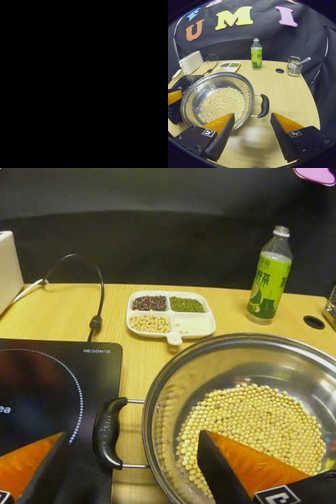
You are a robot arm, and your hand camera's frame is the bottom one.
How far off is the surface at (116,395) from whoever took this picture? approximately 25 centimeters
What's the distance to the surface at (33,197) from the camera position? approximately 46 centimeters
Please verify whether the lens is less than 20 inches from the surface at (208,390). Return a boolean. true
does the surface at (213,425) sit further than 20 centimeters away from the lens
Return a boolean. true
